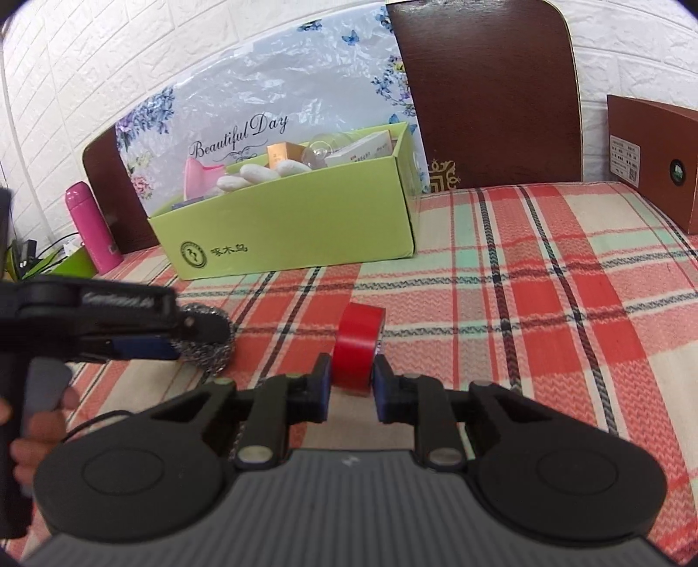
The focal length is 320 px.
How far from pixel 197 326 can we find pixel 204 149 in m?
0.35

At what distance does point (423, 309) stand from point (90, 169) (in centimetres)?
70.7

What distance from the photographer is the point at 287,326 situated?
0.24m

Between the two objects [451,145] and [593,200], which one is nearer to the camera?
[593,200]

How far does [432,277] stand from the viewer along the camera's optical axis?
24.8 cm

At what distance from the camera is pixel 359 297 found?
0.829 ft

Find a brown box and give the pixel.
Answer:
[655,162]

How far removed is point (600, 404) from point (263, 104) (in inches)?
17.83

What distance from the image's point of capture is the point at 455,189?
383 millimetres

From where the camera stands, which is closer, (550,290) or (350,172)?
(550,290)

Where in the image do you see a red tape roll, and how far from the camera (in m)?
(358,345), 0.123 m

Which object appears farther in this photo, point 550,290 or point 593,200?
point 593,200

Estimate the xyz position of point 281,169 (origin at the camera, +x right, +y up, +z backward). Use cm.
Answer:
(-5.5, 9.2, -24.8)

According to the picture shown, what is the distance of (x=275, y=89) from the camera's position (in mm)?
352

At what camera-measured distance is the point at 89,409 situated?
21.1 cm

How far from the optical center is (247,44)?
0.33 meters

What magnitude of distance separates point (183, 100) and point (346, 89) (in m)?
0.24

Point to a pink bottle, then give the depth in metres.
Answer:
(92, 227), 0.490 metres

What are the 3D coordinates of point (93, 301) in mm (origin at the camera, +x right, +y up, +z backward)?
(-116, -9, -112)

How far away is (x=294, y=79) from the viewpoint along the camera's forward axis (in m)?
0.34
